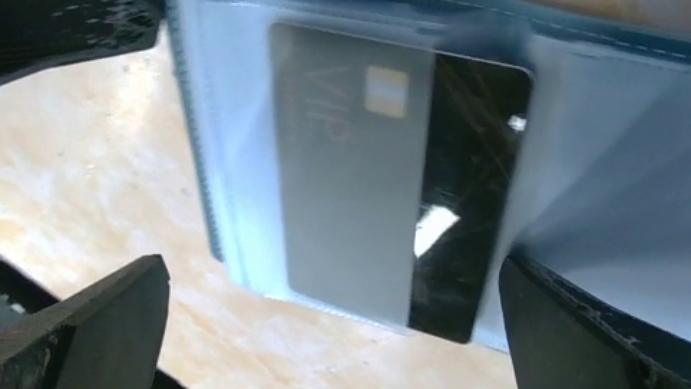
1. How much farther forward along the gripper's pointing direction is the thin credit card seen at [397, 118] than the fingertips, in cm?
1.6cm
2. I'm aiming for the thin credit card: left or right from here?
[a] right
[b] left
[a]
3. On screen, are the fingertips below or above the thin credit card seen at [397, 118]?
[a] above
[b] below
[b]
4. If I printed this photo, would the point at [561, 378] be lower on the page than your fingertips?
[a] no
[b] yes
[b]
